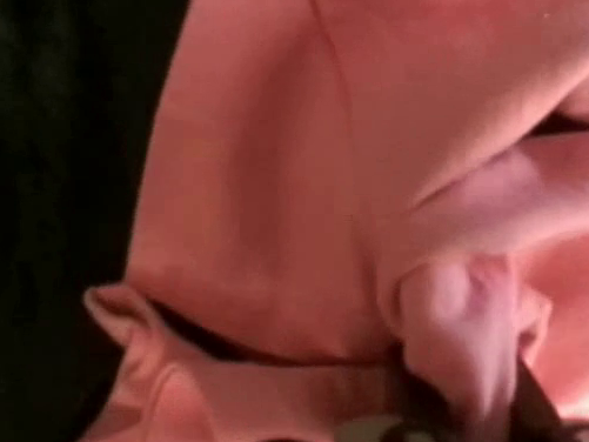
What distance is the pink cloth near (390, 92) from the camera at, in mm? 147 mm
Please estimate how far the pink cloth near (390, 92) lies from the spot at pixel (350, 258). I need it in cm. 2.9 cm
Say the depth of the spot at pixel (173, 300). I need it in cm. 16.7 cm
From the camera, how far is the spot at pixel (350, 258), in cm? 15.1 cm
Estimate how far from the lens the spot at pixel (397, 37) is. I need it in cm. 14.9 cm
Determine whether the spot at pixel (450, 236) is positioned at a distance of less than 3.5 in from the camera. no
